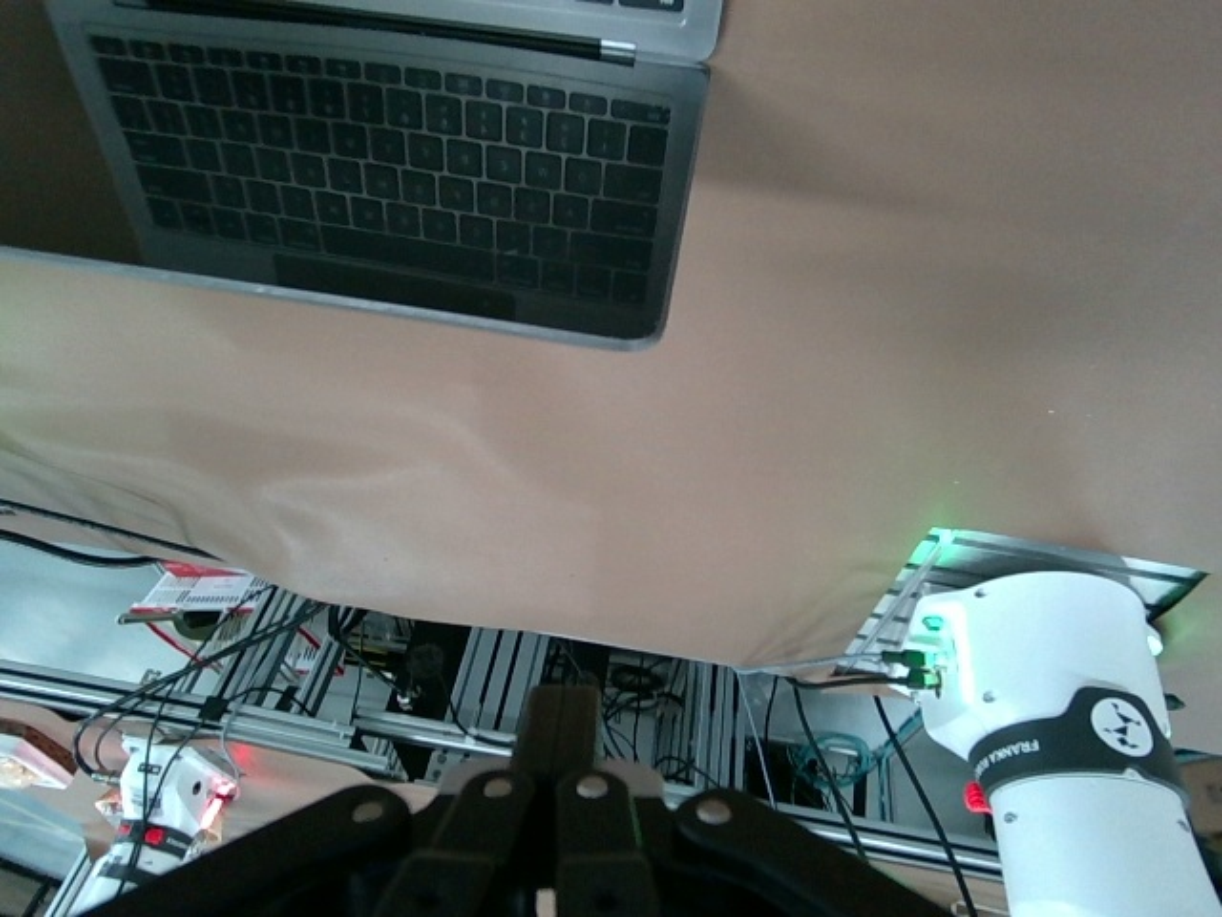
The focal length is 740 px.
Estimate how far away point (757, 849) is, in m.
0.100
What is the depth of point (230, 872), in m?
0.095
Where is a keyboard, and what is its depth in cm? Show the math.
Location: (464, 176)
Opposite edges: (120, 122), (656, 204)
Apparent size = √((656 - 120)² + (204 - 122)²) = 542 px
Physical size ≈ 27.5 cm
Depth = focal length × physical size / apparent size = 740 × 27.5 / 542 = 37.5 cm
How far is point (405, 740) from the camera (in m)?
1.269
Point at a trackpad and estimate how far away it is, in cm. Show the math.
Location: (316, 276)
Opposite edges: (275, 268), (513, 306)
Apparent size = √((513 - 275)² + (306 - 268)²) = 241 px
Physical size ≈ 13.3 cm
Depth = focal length × physical size / apparent size = 740 × 13.3 / 241 = 40.8 cm
